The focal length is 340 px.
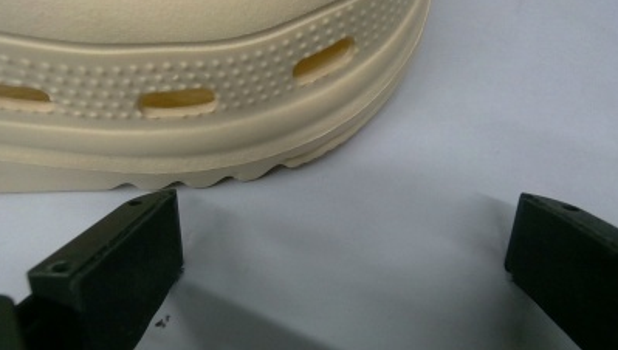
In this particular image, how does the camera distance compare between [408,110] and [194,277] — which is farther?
[408,110]

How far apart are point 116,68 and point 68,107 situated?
0.018m

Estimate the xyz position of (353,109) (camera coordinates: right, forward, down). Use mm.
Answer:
(13, 101, -20)

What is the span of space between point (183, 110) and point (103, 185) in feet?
0.162

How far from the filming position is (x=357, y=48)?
0.085 meters

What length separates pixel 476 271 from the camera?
10.4cm

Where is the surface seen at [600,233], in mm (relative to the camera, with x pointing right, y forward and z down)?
(56, 64, 11)

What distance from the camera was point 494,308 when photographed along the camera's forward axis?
10.0cm

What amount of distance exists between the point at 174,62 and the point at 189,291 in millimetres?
69

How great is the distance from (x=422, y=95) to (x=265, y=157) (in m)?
0.069

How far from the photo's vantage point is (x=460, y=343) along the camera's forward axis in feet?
0.317

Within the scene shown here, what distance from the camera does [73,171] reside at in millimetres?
106

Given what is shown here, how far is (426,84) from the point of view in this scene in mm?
133

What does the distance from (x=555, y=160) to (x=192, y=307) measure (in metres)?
0.132

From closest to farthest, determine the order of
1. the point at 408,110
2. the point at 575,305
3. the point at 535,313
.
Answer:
the point at 575,305 < the point at 535,313 < the point at 408,110

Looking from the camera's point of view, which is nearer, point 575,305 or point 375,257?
point 575,305

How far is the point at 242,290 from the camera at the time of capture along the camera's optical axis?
103 mm

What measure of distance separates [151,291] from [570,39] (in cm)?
18.0

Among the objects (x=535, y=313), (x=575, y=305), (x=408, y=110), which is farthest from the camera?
(x=408, y=110)

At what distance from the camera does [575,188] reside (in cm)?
11.4

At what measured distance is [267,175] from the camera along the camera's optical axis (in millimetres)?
118

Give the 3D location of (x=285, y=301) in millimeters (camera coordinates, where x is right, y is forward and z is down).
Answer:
(-7, 102, 38)

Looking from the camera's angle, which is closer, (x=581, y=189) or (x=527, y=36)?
(x=581, y=189)
